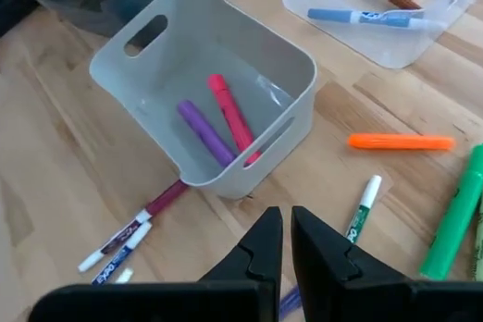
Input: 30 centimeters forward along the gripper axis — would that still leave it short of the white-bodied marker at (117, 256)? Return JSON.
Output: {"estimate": false}
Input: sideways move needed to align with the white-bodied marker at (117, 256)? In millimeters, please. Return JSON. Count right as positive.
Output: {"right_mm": -153}
